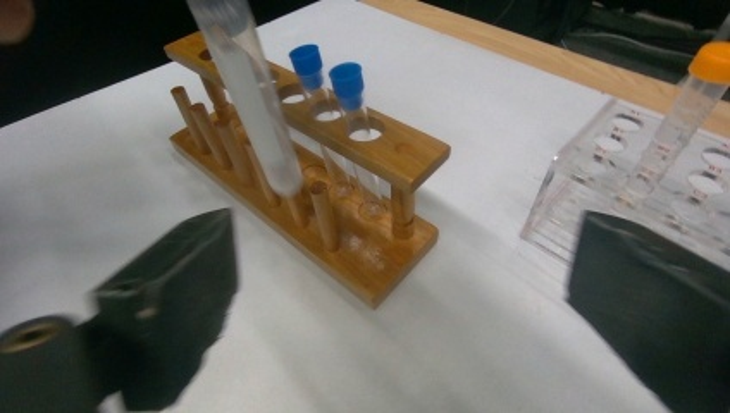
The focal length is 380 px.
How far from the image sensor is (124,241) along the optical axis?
27.5 centimetres

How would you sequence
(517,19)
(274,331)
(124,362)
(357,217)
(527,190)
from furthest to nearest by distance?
(517,19), (527,190), (357,217), (274,331), (124,362)

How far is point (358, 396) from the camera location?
197mm

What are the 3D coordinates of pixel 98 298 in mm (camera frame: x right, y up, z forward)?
(-42, -15, 58)

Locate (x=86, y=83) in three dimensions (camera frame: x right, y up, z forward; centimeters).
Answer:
(-39.5, 17.5, 52.9)

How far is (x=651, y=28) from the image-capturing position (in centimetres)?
166.4

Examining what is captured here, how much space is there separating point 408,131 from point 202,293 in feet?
0.507

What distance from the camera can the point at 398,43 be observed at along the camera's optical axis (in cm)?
45.2

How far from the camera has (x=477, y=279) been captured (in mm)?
239

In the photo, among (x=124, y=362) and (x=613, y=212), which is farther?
(x=613, y=212)

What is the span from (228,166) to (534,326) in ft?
0.800

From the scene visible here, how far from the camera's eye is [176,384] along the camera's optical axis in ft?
0.219

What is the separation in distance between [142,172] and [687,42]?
209.5cm

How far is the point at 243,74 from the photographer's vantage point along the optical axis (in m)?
0.125

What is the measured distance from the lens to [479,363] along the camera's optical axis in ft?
0.673

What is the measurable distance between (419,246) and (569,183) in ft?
0.307

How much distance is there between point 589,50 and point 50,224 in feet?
6.174

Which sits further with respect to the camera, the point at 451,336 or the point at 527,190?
the point at 527,190

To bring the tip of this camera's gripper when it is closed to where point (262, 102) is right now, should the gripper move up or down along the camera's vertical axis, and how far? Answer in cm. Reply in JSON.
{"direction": "up", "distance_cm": 4.4}

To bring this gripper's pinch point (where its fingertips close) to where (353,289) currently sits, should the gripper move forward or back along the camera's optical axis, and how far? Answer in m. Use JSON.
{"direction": "forward", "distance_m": 0.119}

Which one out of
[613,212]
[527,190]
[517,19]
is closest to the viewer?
[613,212]

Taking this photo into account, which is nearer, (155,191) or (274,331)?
(274,331)

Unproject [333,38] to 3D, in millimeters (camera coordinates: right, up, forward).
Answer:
(-40, 211, 471)

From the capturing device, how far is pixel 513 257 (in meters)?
0.248

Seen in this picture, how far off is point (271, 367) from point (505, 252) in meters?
0.164

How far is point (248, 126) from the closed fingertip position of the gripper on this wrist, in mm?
70

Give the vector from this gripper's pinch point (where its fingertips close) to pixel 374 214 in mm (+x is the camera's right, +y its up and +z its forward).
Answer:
(-2, 1, 146)
